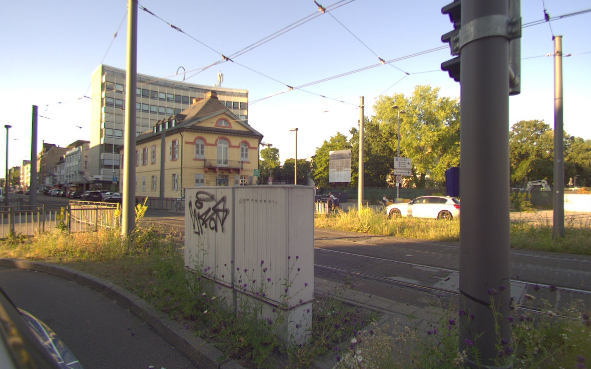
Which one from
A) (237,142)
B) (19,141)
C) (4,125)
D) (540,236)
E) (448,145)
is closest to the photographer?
(540,236)

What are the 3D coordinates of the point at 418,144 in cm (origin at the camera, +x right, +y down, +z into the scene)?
(2208, -656, 5318)

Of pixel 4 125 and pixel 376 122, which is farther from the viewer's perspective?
pixel 376 122

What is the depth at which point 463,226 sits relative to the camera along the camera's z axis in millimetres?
11677

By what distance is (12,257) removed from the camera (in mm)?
6485

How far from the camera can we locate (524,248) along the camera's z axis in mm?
8174

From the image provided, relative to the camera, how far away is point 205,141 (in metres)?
37.6

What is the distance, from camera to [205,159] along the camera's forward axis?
1481 inches

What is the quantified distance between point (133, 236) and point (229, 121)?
33.2 m

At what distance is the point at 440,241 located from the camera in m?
9.41

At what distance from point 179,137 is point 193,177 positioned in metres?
5.19

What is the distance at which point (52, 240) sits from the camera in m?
7.62

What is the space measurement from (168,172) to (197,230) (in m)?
30.4

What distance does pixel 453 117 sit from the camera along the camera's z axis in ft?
186

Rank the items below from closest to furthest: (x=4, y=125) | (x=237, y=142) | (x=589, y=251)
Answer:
(x=589, y=251) < (x=4, y=125) < (x=237, y=142)

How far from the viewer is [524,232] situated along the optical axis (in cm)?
995

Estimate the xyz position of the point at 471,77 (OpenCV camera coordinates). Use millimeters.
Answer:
(1148, -656, 1956)

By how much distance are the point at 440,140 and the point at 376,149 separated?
11468mm

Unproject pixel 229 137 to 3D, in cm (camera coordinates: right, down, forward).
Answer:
(-783, -568, 3895)

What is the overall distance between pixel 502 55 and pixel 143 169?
4966 centimetres

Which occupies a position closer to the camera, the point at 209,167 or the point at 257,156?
the point at 209,167

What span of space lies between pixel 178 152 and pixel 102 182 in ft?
122

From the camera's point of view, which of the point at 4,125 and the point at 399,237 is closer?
the point at 399,237
